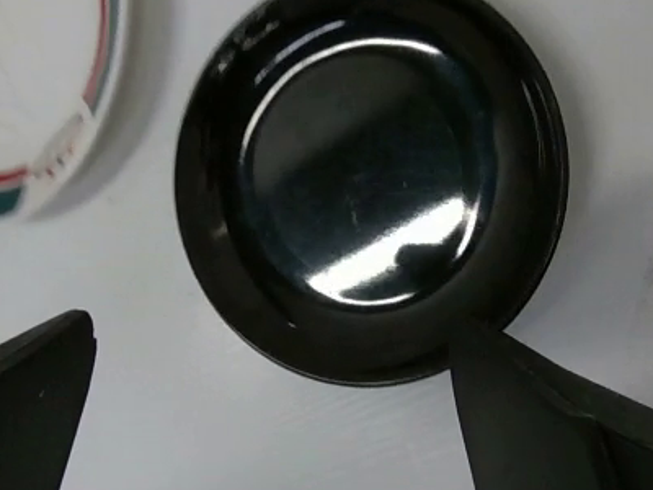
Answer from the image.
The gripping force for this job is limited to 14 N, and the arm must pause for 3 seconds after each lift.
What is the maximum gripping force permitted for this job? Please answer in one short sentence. The maximum permitted gripping force is 14 N.
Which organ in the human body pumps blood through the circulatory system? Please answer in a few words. The heart
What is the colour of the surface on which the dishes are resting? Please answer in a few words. White or pale grey
Depth reading at the black plate seen at <368, 172>? By my estimate, the black plate seen at <368, 172> is 9.5in from the camera.
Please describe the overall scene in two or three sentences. A glossy, round black dish lies on a pale surface and reflects bright light. Part of a white plate with a red and teal band is visible at the upper left. Dark gripper fingers extend into view from the lower left and lower right.
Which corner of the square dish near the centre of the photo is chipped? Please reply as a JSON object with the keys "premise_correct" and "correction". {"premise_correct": false, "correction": "The dish near the centre is round, so it has no corners."}
